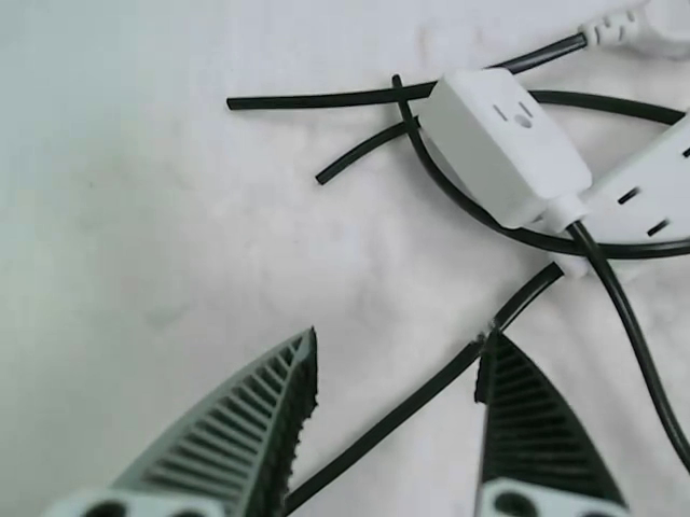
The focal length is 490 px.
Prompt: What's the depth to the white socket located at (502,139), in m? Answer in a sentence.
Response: That's 0.133 metres.

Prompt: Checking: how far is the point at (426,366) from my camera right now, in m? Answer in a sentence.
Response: The camera is 0.160 metres from the point at (426,366).

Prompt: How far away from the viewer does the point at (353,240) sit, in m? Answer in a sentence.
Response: It's 0.171 metres away.

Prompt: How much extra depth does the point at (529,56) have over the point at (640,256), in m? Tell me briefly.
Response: 0.022 metres, approximately.

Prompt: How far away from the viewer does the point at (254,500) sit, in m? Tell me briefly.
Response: Around 0.079 metres.

